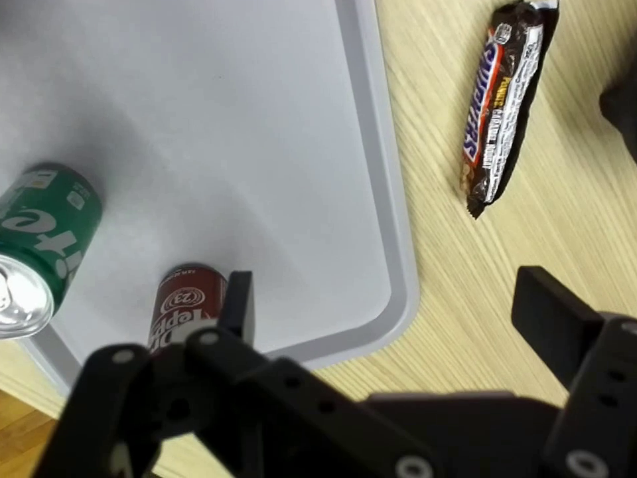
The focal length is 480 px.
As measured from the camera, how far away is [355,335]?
41.8 cm

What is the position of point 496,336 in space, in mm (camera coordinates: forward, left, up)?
(458, -164, -90)

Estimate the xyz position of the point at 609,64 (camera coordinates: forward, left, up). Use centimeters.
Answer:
(33.1, -19.3, 11.6)

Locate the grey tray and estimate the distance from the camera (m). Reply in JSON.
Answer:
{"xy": [288, 166], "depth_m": 0.330}

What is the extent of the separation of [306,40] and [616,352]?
244mm

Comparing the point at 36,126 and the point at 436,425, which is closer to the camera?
the point at 436,425

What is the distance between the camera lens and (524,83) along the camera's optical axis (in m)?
0.30

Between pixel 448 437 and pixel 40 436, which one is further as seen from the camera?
pixel 40 436

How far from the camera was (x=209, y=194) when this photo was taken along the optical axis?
33.2 centimetres

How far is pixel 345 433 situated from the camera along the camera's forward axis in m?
0.08

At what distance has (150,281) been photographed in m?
0.36

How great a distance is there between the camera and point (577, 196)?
0.39 metres

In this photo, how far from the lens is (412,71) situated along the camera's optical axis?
312mm

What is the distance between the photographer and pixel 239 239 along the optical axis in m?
0.35

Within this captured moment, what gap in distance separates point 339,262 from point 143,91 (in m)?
0.19

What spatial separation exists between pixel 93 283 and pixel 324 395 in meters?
0.32

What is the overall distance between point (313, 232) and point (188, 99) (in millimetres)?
130

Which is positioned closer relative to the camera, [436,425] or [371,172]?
[436,425]
